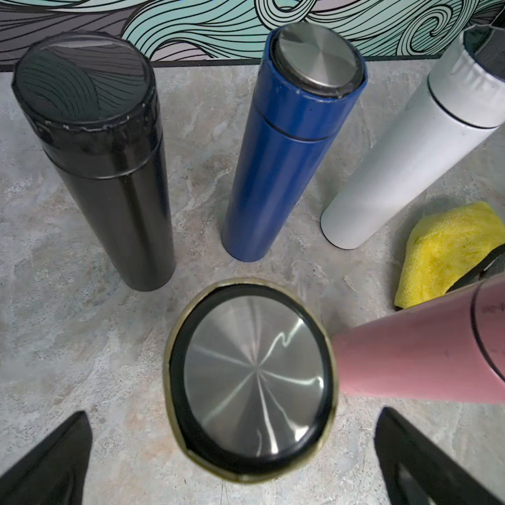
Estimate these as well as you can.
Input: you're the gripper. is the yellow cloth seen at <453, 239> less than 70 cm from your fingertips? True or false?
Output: True.
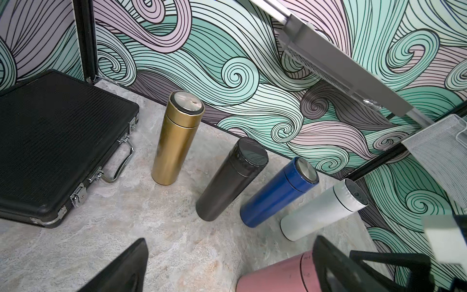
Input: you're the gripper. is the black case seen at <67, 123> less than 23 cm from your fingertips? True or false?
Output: False.
